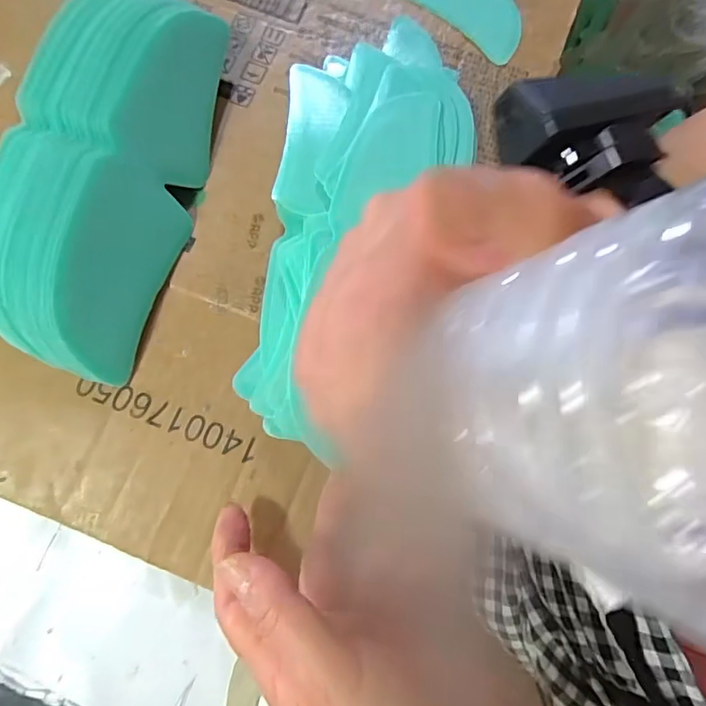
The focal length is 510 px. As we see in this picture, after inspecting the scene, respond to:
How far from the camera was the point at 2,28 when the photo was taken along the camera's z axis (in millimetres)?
349

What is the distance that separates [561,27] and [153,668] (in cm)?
47.2

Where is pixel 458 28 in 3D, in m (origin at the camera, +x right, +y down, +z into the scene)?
(0.073, -0.227, 0.348)

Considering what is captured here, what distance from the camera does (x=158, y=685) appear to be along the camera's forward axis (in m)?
0.260

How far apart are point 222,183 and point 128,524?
0.208m

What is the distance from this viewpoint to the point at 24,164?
0.908ft

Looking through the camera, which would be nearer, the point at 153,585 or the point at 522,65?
the point at 153,585

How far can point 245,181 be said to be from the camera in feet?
1.059

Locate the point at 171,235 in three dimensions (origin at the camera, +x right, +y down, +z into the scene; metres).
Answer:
(-0.110, -0.072, 0.306)

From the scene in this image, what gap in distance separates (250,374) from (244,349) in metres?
0.019

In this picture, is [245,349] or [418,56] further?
[418,56]

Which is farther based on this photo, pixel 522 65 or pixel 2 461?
pixel 522 65

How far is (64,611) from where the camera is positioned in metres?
0.269

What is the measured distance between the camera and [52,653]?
263mm

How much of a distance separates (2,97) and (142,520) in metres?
0.299

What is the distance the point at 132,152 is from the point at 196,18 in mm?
98

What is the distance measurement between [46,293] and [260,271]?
0.376 ft

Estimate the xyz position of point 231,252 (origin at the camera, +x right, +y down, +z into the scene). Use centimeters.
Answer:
(-7.5, -6.2, 31.1)

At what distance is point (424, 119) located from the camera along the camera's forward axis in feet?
1.033

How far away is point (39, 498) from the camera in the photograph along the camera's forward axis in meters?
0.273

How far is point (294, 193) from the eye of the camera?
28.8cm
